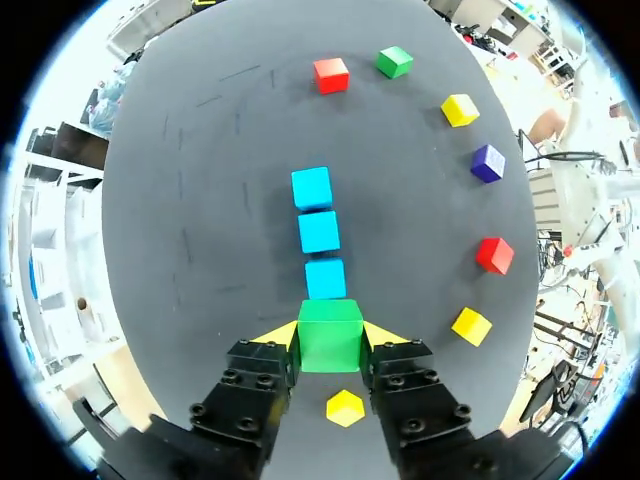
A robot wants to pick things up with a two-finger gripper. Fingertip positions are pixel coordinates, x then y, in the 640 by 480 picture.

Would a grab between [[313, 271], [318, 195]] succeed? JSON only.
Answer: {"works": false, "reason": "blocked"}

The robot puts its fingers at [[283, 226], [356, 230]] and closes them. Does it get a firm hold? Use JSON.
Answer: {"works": true}

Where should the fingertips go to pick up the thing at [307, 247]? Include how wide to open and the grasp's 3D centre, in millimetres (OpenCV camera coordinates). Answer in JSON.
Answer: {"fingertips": [[291, 236], [348, 228]], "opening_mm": 52, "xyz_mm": [-9, -10, 189]}

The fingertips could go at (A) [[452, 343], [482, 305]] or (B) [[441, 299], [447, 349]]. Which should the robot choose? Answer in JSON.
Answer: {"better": "A", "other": "slips"}

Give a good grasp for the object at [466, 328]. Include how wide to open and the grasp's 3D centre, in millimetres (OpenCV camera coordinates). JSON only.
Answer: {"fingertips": [[466, 299], [469, 346]], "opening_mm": 67, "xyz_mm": [161, 92, 192]}

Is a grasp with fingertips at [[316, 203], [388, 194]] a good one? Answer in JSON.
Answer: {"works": false, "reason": "finger_hits_object"}

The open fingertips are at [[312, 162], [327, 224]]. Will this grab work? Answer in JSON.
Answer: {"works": false, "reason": "blocked"}

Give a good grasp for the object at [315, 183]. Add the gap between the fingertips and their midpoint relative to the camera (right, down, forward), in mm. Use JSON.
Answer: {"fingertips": [[285, 198], [341, 188]], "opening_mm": 52, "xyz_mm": [-15, -47, 188]}

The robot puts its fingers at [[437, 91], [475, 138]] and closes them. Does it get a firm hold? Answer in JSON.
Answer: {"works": true}

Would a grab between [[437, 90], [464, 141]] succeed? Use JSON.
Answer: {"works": true}

